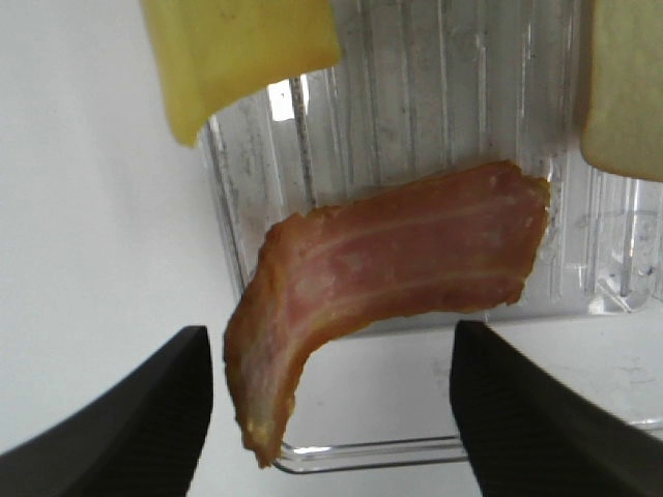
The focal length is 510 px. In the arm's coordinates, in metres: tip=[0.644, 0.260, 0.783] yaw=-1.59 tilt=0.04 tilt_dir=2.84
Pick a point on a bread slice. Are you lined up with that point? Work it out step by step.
Bread slice: pixel (623, 135)
Going straight down, the gripper lands at: (328, 279)
Error right in the picture ≈ 0.074 m
Error up in the picture ≈ 0.048 m
Picture right, in the arm's axes = (cos(yaw), sin(yaw)) = (cos(-1.59), sin(-1.59)) = (-0.019, -1.000)
Picture up, in the arm's axes = (-sin(yaw), cos(yaw)) = (1.000, -0.019)
Move = error right · picture right + error up · picture up = 0.074 · (-0.019, -1.000) + 0.048 · (1.000, -0.019) = (0.047, -0.075) m
Target = tip + move = (0.644, 0.260) + (0.047, -0.075) = (0.691, 0.185) m
Length of the move = √(0.047² + (-0.075)²) = 0.089 m
Lined up (within 0.02 m)? 0.089 ≥ 0.02, so no
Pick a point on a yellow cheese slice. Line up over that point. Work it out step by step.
Yellow cheese slice: pixel (220, 49)
Going straight down, the gripper lands at: (328, 279)
Error right in the picture ≈ -0.023 m
Error up in the picture ≈ 0.069 m
Picture right, in the arm's axes = (cos(yaw), sin(yaw)) = (cos(-1.59), sin(-1.59)) = (-0.019, -1.000)
Picture up, in the arm's axes = (-sin(yaw), cos(yaw)) = (1.000, -0.019)
Move = error right · picture right + error up · picture up = -0.023 · (-0.019, -1.000) + 0.069 · (1.000, -0.019) = (0.069, 0.022) m
Target = tip + move = (0.644, 0.260) + (0.069, 0.022) = (0.713, 0.282) m
Length of the move = √(0.069² + 0.022²) = 0.072 m
Already lined up (within 0.02 m)? 0.072 ≥ 0.02, so no
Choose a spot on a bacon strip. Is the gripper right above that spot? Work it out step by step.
Bacon strip: pixel (448, 242)
Going straight down, the gripper lands at: (328, 279)
Error right in the picture ≈ 0.037 m
Error up in the picture ≈ 0.012 m
Picture right, in the arm's axes = (cos(yaw), sin(yaw)) = (cos(-1.59), sin(-1.59)) = (-0.019, -1.000)
Picture up, in the arm's axes = (-sin(yaw), cos(yaw)) = (1.000, -0.019)
Move = error right · picture right + error up · picture up = 0.037 · (-0.019, -1.000) + 0.012 · (1.000, -0.019) = (0.011, -0.037) m
Target = tip + move = (0.644, 0.260) + (0.011, -0.037) = (0.655, 0.223) m
Length of the move = √(0.011² + (-0.037)²) = 0.039 m
Lined up (within 0.02 m)? 0.039 ≥ 0.02, so no
